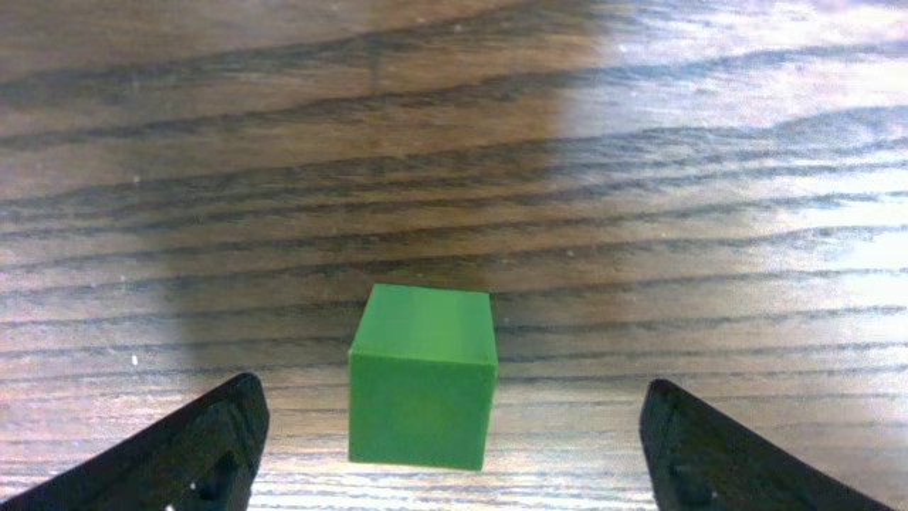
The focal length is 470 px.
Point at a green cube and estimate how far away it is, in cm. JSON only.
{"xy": [423, 355], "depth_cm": 7.7}
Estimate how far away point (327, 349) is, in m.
0.11
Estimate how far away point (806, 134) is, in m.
0.09
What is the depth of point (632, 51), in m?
0.09
